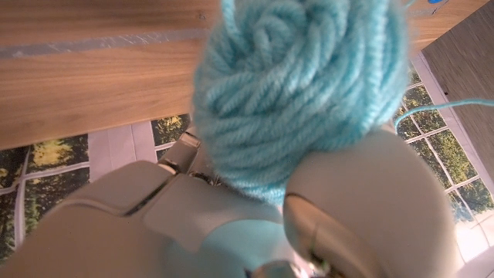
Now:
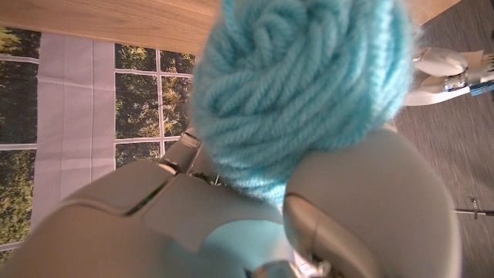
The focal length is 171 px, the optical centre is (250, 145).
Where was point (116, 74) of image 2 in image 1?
[157, 152]
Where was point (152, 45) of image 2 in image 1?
[185, 111]
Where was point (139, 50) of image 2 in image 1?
[174, 119]
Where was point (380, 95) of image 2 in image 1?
moved
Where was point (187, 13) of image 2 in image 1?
hidden
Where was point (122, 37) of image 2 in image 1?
[157, 113]
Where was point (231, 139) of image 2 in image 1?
moved
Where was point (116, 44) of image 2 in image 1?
[153, 121]
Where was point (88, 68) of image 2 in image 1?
[131, 155]
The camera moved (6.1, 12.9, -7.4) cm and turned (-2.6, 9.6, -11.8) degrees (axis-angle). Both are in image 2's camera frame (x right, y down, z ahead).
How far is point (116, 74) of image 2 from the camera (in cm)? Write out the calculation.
In image 1: (157, 152)
Lens distortion: small, but non-square pixels can throw off triangulation
Depth by eye ≈ 50.4 cm
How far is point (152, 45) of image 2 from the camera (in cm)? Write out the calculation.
In image 1: (185, 111)
Lens distortion: small, but non-square pixels can throw off triangulation
Depth by eye ≈ 54.2 cm
